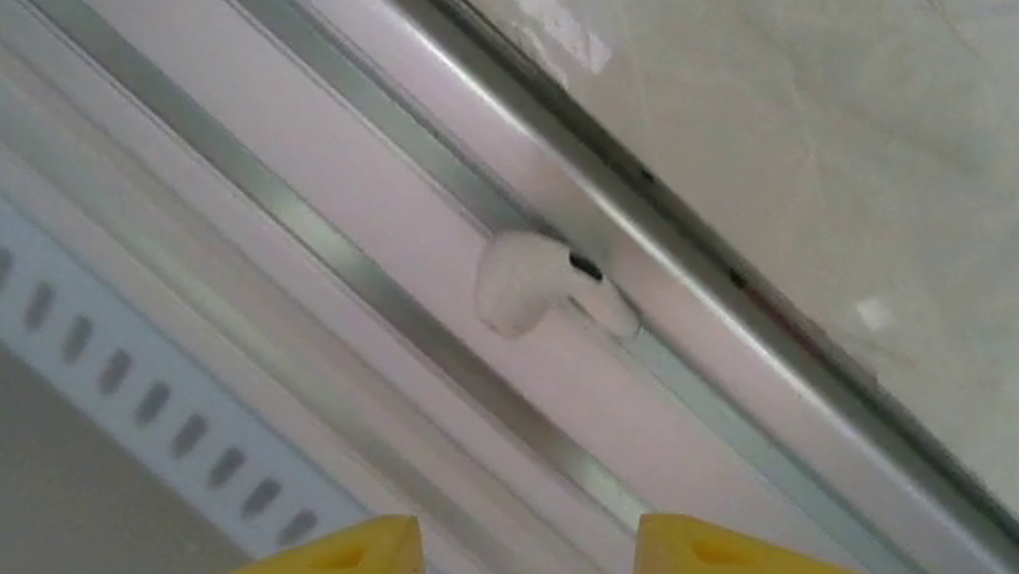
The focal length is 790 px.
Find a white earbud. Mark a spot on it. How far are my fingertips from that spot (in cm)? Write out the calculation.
Where the fingertips would meet: at (526, 557), depth ~ 9.3 cm
White earbud: at (530, 273), depth ~ 12.2 cm
Forward = object depth - fingertip depth = 12.2 - 9.3 = 2.9 cm
Right of the fingertips ~ 0.1 cm
Down from the fingertips ~ -3.3 cm
Straight-line distance = sqrt(forward**2 + right**2 + down**2) = sqrt(2.9**2 + 0.1**2 + (-3.3)**2) = 4.4 cm
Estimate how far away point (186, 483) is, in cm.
18.4
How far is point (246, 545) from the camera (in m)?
0.189
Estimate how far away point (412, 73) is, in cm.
12.0
